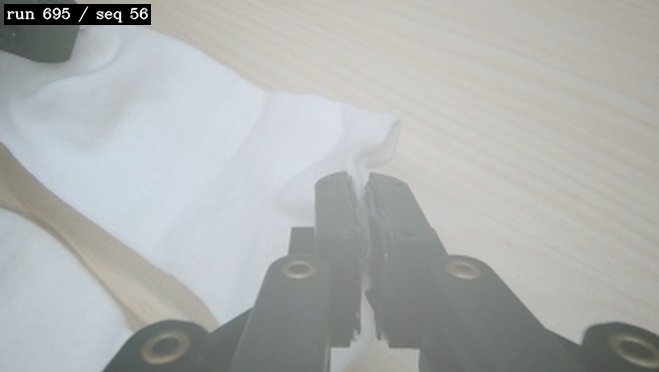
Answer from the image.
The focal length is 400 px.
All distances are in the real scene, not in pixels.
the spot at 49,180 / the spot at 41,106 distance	2.9 cm
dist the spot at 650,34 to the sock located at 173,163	24.6 cm
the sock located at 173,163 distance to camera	15.0 cm
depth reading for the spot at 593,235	15.8 cm
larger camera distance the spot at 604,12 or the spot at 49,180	The spot at 604,12
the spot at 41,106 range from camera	15.0 cm
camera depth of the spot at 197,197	14.0 cm
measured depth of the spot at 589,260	15.3 cm
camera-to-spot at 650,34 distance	21.1 cm
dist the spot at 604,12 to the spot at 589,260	15.1 cm
